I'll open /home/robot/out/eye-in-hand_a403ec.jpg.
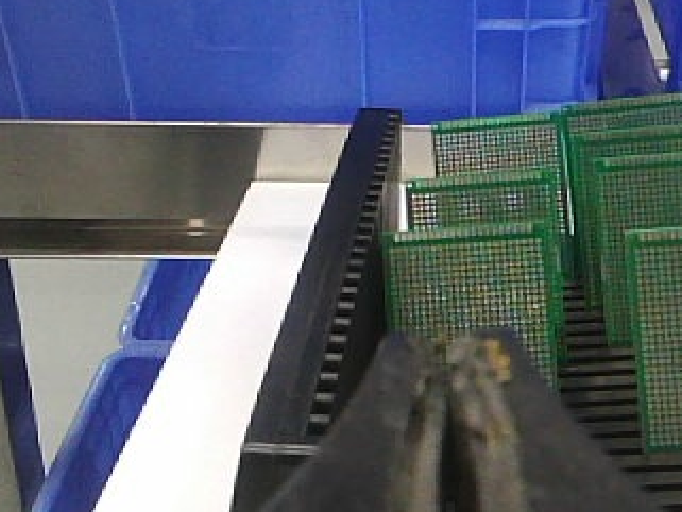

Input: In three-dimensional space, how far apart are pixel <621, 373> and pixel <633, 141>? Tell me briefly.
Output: Around 9.7 centimeters.
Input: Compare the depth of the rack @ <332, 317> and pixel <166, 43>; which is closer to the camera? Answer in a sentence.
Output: The rack @ <332, 317> is closest.
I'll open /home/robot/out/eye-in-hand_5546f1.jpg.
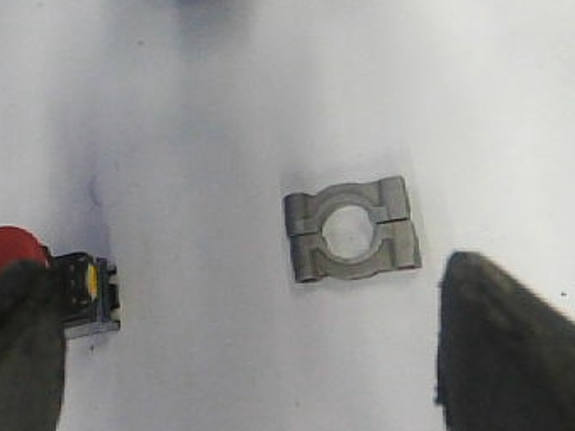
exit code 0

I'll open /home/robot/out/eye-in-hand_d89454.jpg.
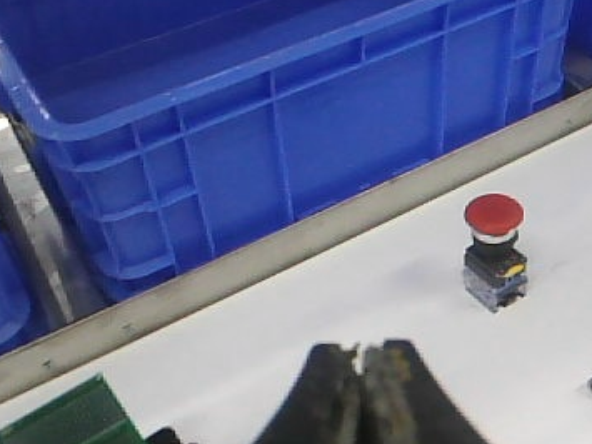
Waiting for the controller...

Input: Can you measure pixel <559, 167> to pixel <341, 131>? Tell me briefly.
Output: Approximately 20.5 centimeters.
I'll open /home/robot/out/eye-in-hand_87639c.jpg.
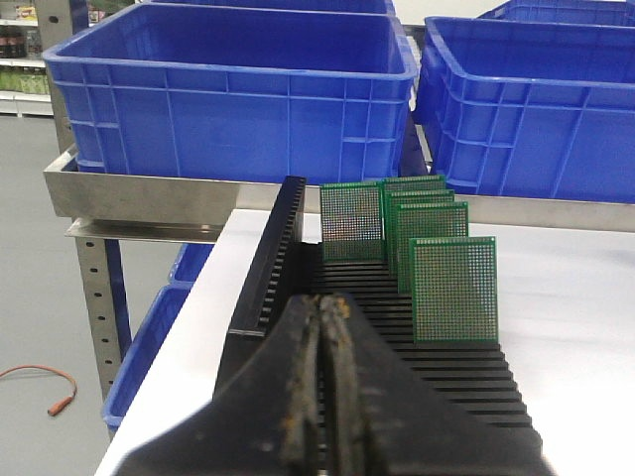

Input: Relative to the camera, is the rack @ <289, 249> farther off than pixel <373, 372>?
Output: Yes
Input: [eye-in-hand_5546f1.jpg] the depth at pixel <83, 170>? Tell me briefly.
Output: Roughly 40.5 centimeters from the viewpoint.
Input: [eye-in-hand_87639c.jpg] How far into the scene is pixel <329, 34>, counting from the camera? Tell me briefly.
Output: Somewhere near 80.4 centimeters.
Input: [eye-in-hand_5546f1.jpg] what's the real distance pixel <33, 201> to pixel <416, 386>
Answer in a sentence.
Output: That's roughly 20.2 centimeters.
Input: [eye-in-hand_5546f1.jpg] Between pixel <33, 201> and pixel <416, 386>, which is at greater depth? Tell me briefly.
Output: Probably pixel <33, 201>.
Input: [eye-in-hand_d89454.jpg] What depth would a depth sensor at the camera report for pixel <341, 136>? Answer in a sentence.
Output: That's 59.2 centimeters.
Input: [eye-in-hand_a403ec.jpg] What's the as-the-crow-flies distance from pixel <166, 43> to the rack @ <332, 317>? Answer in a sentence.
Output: They're about 32.8 centimeters apart.
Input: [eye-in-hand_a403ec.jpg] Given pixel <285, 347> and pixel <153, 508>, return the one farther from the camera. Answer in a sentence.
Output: Pixel <153, 508> is the farther one.
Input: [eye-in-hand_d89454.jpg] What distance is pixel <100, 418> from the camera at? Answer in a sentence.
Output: It's about 43.2 centimeters away.
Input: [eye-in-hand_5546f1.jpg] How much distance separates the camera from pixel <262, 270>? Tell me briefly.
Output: 37.0 centimeters.
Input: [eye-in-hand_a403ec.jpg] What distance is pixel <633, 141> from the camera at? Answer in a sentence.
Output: Its depth is about 42.3 centimeters.
